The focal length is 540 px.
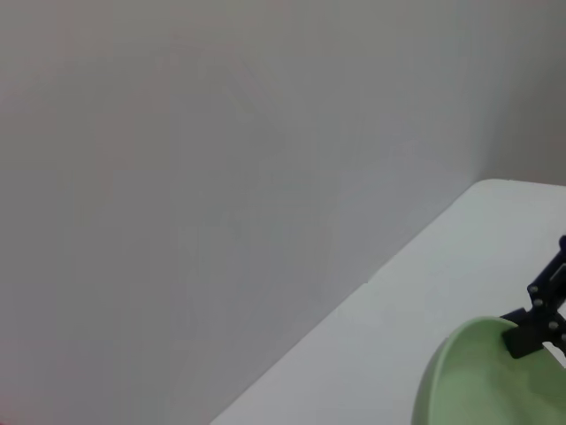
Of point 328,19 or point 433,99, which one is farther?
point 433,99

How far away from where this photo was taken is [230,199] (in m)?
0.518

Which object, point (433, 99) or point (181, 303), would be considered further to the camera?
point (433, 99)

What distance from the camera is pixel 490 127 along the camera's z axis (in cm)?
84.0

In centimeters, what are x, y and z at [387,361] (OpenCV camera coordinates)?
(12.0, 15.9, 58.5)

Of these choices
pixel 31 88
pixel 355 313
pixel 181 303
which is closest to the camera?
pixel 31 88

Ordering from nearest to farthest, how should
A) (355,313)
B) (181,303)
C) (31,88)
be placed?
(31,88) → (181,303) → (355,313)

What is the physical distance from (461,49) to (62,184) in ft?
1.805

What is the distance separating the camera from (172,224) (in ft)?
1.571

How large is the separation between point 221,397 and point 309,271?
0.552ft

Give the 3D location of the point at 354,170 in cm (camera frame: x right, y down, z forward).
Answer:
(9.1, -5.3, 63.7)

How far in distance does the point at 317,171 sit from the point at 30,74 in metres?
0.311

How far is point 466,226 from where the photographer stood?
78.7cm

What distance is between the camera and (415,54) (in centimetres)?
65.5

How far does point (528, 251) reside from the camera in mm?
695

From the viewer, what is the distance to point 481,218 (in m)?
0.797

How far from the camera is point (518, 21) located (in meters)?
0.806

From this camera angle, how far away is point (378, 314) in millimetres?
660

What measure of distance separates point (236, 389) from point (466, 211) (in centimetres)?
45.3

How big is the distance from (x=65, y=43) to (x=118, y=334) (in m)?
0.240

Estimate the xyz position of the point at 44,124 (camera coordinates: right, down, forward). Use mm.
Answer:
(-164, -64, 383)

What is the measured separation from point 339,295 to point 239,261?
0.184 meters
